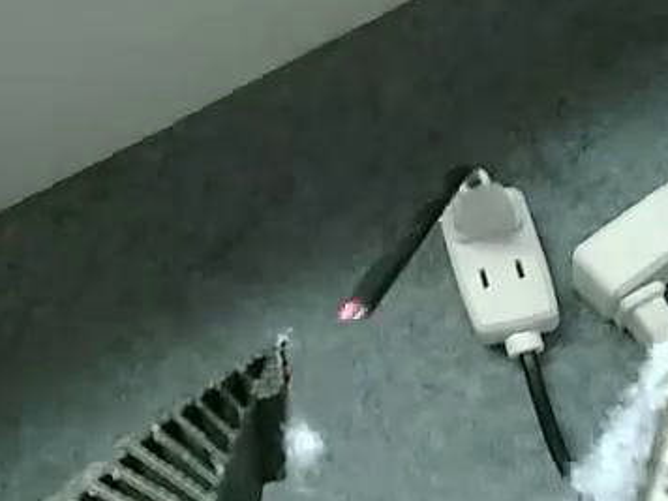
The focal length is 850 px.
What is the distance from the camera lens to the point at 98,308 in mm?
340

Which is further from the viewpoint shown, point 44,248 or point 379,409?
point 44,248

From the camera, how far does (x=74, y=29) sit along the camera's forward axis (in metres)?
0.31

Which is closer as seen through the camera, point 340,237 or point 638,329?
point 638,329

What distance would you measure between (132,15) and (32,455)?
0.17m

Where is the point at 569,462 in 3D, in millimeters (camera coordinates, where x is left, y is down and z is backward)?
(-75, 67, -270)

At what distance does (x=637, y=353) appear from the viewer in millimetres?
280

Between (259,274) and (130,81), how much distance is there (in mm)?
96

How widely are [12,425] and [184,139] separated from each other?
135 mm

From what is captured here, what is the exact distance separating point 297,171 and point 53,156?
0.348 ft

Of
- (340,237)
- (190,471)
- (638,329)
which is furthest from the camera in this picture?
(340,237)

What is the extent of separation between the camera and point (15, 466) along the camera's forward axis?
1.049 feet

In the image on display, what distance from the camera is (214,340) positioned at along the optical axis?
320 millimetres

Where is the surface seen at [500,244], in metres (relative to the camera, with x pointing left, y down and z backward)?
(-0.057, -0.002, -0.290)

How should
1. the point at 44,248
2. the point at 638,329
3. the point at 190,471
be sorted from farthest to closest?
the point at 44,248 → the point at 638,329 → the point at 190,471

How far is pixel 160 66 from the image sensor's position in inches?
13.47

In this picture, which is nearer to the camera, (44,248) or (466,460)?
(466,460)

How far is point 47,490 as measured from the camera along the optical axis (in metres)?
0.31

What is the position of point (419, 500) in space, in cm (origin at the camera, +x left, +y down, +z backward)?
(-2.8, 8.2, -27.8)

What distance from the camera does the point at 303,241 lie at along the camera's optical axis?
12.93 inches

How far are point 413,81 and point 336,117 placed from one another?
0.03m

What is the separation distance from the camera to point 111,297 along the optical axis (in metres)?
0.34

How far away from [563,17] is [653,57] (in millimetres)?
39
